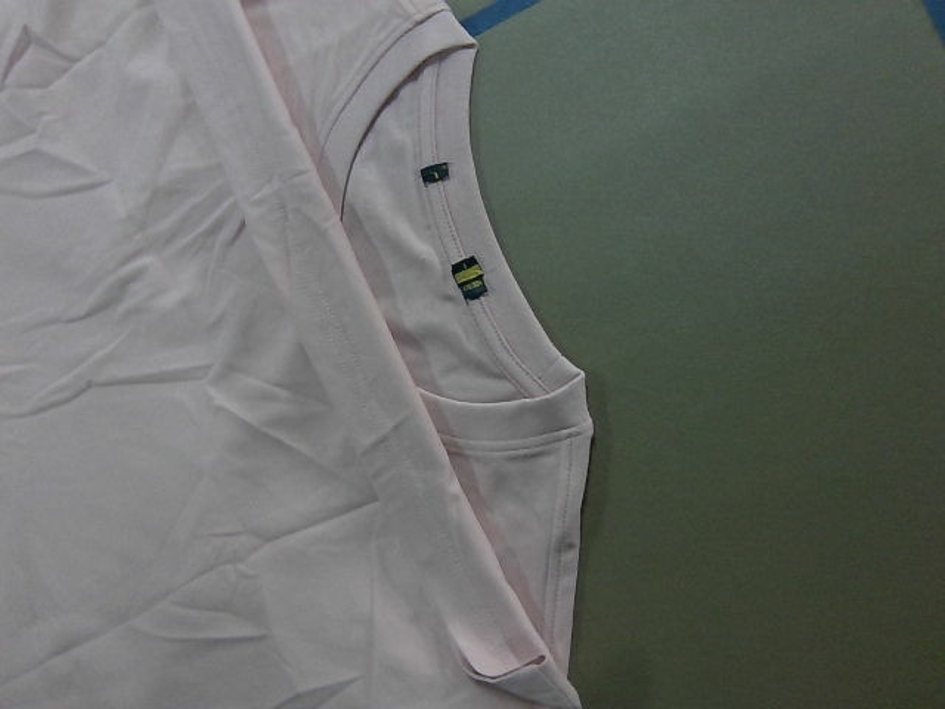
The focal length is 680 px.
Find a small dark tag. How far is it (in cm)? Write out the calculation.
Position in the image: (467, 272)
Opposite edges: (461, 260), (478, 295)
Apparent size = √((478 - 461)² + (295 - 260)²) = 39 px
True size ≈ 1.8 cm
Distance = focal length · true size / apparent size = 680 · 1.8 / 39 = 31.4 cm
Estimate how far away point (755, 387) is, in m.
0.266
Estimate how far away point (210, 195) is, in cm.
33.3
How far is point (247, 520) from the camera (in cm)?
32.0
